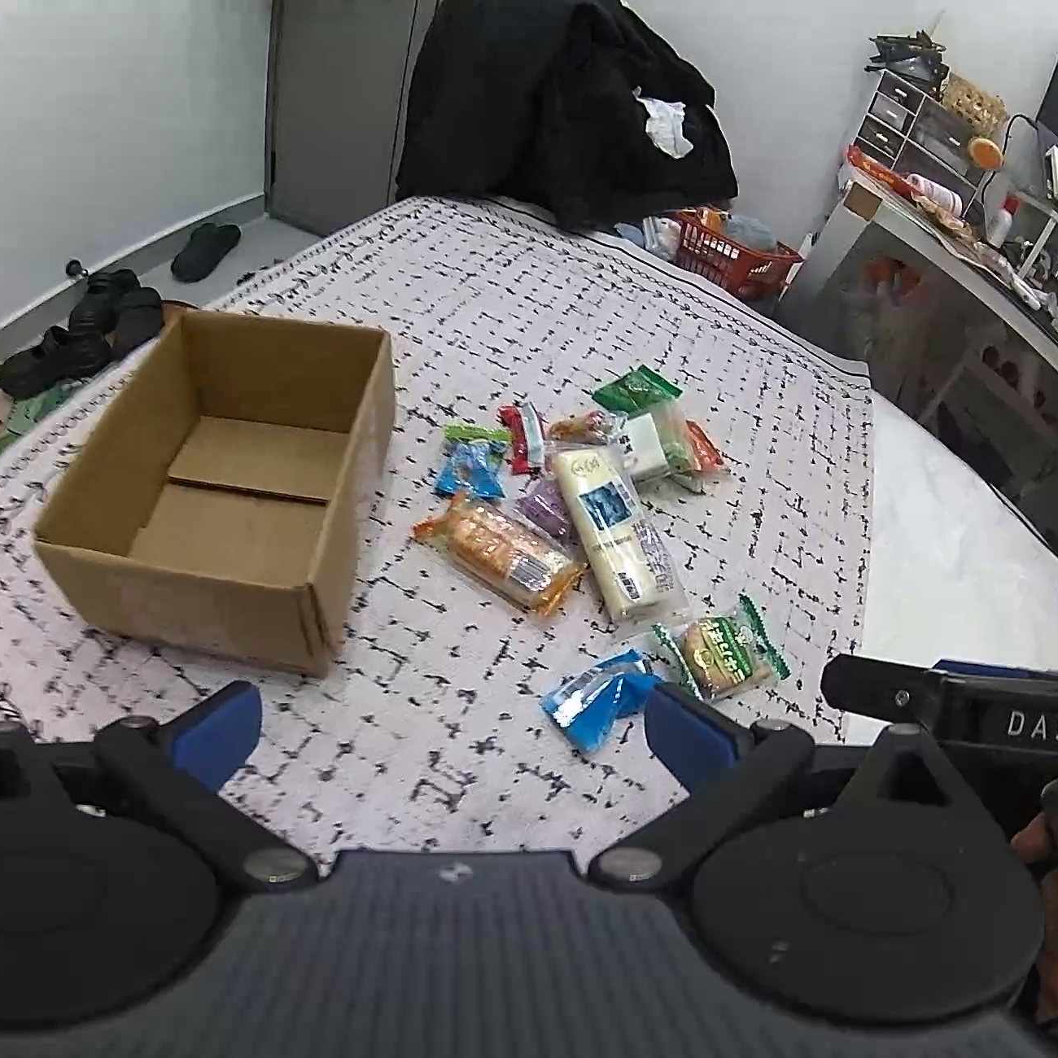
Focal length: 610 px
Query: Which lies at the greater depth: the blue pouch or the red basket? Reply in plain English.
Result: From the camera's viewpoint, the farther of the blue pouch and the red basket is the red basket.
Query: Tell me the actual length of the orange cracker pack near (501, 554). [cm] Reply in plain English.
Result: The maximum extent of the orange cracker pack near (501, 554) is roughly 9.2 centimetres.
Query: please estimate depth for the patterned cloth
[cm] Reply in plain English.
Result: From where the picture was taken, the patterned cloth is about 59.3 centimetres away.
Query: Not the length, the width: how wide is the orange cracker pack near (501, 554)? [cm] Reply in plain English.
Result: The orange cracker pack near (501, 554) is roughly 4.2 centimetres across.
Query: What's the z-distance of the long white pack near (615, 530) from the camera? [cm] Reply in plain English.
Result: In this image, the depth of the long white pack near (615, 530) is roughly 36.6 centimetres.
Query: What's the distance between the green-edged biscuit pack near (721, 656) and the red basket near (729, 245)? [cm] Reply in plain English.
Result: The green-edged biscuit pack near (721, 656) and the red basket are 56.3 centimetres apart.
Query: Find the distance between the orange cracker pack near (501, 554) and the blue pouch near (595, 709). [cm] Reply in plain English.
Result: From the orange cracker pack near (501, 554) to the blue pouch it is 10.8 centimetres.
